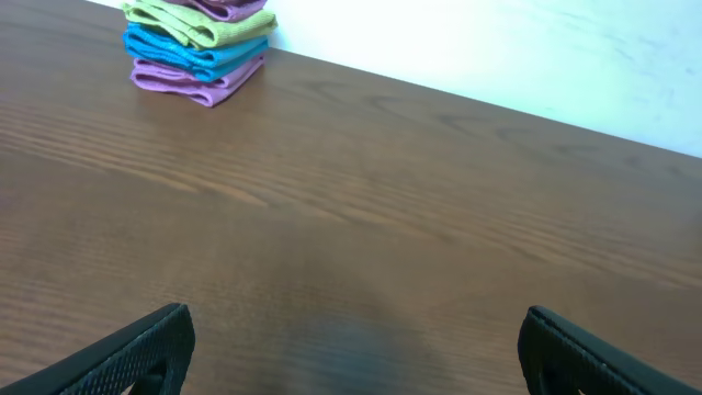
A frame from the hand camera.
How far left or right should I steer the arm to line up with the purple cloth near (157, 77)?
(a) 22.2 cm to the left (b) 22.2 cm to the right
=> a
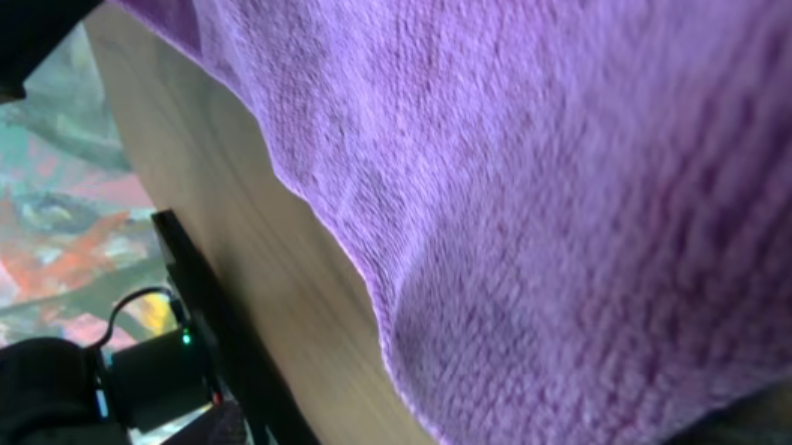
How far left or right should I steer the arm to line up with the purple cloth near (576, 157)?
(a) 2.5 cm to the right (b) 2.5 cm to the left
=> a
